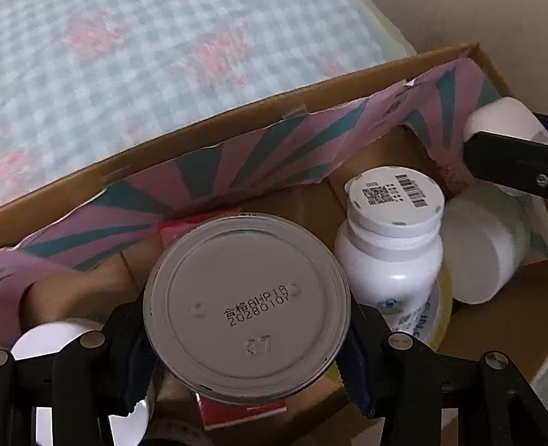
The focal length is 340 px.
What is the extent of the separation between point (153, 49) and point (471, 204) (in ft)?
0.772

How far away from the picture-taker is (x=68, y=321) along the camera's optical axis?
11.9 centimetres

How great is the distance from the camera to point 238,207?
195 millimetres

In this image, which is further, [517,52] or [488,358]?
[517,52]

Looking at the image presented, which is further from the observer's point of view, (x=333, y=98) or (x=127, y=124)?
(x=127, y=124)

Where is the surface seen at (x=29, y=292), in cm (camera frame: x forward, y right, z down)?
(15.7, -13.9, 4.4)

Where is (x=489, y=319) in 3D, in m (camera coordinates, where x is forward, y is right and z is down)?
(0.178, 0.135, 0.063)

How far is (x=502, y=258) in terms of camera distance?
0.160 metres

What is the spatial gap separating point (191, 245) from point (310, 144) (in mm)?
85

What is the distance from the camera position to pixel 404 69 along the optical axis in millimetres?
135

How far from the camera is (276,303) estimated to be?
84mm

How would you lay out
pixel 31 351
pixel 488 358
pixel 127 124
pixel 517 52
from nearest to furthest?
pixel 488 358
pixel 31 351
pixel 127 124
pixel 517 52

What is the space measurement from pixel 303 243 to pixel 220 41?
19.4 centimetres

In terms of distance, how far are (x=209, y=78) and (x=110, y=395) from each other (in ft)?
0.666

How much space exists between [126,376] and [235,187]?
109mm

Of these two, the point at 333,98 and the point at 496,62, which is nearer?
the point at 333,98

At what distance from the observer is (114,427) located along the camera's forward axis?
11.3 cm

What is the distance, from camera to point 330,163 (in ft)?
0.619

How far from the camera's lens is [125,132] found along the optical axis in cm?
19.3

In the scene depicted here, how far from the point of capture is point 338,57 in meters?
0.244

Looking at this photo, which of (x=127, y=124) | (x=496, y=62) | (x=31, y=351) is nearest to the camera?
(x=31, y=351)

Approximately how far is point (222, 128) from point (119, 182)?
0.130 ft

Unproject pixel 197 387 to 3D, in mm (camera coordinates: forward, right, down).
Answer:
(73, -17, 39)
